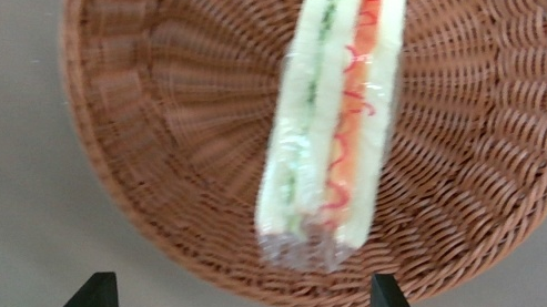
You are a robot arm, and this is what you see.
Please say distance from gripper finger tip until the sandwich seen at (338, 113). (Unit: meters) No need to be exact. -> The gap is 0.08 m.
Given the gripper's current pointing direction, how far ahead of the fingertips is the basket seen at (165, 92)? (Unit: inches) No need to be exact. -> Still 6 in.
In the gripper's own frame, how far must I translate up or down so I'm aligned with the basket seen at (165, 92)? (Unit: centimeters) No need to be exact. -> The gripper should go 6 cm up.
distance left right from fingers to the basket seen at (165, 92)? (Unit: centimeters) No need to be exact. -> It comes to 6 cm left.
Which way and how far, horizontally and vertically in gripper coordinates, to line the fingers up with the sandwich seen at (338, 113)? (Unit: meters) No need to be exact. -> It's 0.04 m right and 0.06 m up.
